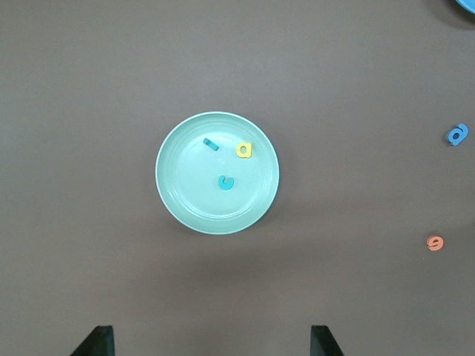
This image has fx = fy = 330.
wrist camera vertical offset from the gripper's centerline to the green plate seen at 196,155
It's 11.2 centimetres up.
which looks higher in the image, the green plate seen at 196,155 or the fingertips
The green plate seen at 196,155 is higher in the image.
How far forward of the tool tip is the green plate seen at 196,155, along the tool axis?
Something like 39.0 centimetres.
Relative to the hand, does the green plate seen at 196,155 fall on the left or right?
Left.
